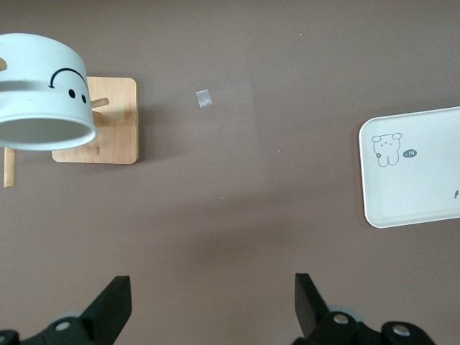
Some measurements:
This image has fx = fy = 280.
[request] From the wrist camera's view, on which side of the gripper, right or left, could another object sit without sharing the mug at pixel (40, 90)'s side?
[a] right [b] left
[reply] a
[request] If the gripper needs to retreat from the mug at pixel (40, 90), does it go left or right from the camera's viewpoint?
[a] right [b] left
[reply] a
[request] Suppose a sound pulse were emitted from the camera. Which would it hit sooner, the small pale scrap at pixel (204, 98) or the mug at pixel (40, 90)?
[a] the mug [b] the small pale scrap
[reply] a
